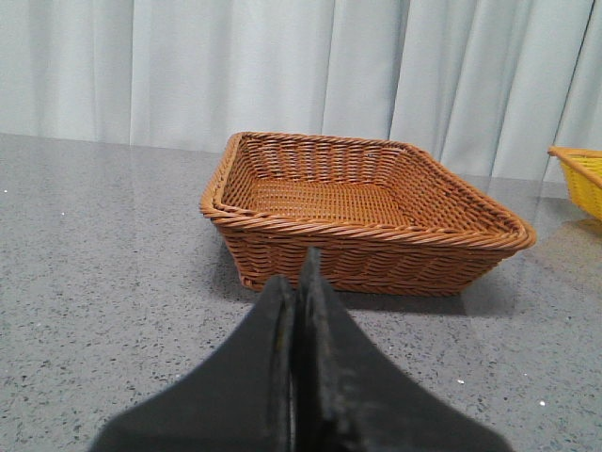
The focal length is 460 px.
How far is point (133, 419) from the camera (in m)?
0.057
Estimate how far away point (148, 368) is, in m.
0.256
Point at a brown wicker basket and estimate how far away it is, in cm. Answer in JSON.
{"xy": [376, 249], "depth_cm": 31.1}
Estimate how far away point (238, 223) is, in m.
0.296
